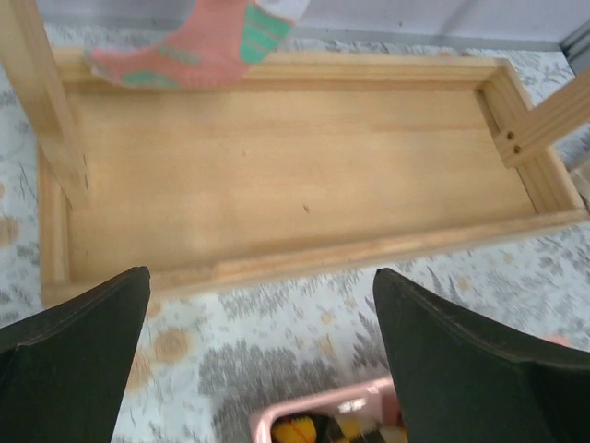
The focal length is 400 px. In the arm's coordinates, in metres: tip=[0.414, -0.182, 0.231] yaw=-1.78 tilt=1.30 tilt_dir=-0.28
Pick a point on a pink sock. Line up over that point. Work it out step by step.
Pink sock: pixel (235, 29)
Going straight down, the gripper lands at: (202, 347)
Offset right in the image ≈ -0.009 m (measured in the arm's xy plane; from this camera angle, the point appears right of the landing spot)
Offset up in the image ≈ 0.189 m
Image right, in the arm's axes = (cos(yaw), sin(yaw)) = (cos(-1.78), sin(-1.78)) = (-0.208, -0.978)
Image up, in the arm's axes = (-sin(yaw), cos(yaw)) = (0.978, -0.208)
Move = offset right × image right + offset up × image up = -0.009 × (-0.208, -0.978) + 0.189 × (0.978, -0.208) = (0.187, -0.031) m
Target = tip + move = (0.414, -0.182) + (0.187, -0.031) = (0.601, -0.213) m
Distance to move = √(0.187² + (-0.031)²) = 0.190 m
Lined up to begin with (within 0.02 m)? 0.190 ≥ 0.02, so no
